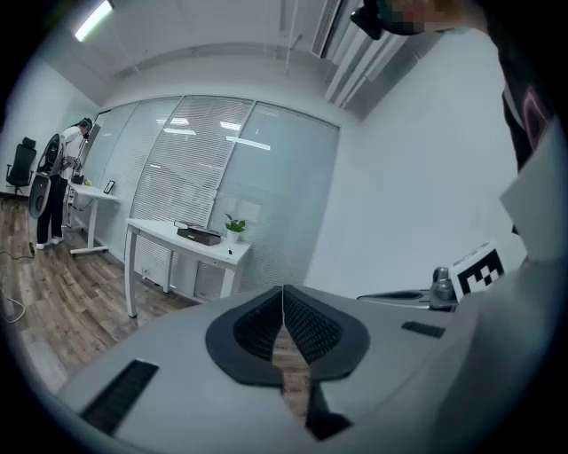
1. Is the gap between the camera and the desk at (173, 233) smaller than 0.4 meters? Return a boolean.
False
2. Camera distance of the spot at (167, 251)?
1.071 meters.
